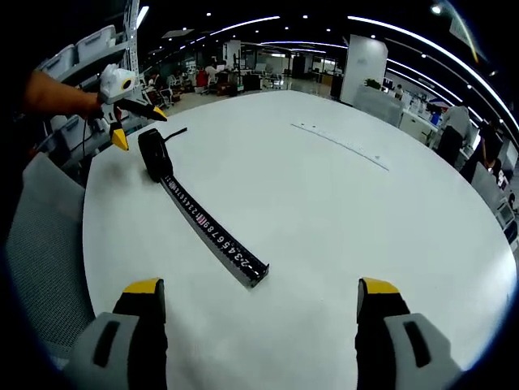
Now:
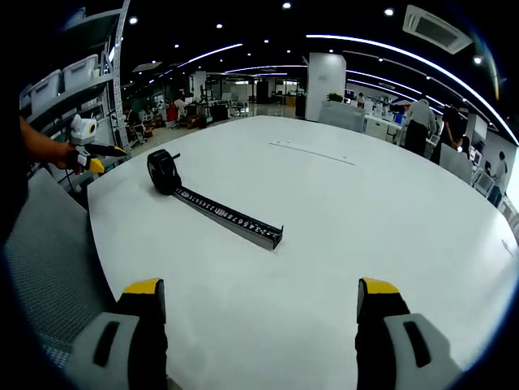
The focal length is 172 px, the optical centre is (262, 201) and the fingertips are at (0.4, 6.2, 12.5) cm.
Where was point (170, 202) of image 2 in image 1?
[157, 192]
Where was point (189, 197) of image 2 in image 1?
[175, 190]
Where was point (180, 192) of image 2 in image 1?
[168, 181]
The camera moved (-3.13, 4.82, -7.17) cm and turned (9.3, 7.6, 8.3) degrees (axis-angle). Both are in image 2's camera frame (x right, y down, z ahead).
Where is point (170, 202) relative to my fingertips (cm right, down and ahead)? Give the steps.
In image 1: (157, 192)
Lens distortion: too large to triangulate
Estimated depth ≈ 29.9 cm
Right of the camera ≈ -17.6 cm
Down from the camera ≈ 0.3 cm
From the fingertips = (right, down, depth) − fingertips = (-17.6, 0.3, 29.9) − (0.4, 6.2, 12.5) = (-18.0, -5.9, 17.4) cm
Between the fingers? no
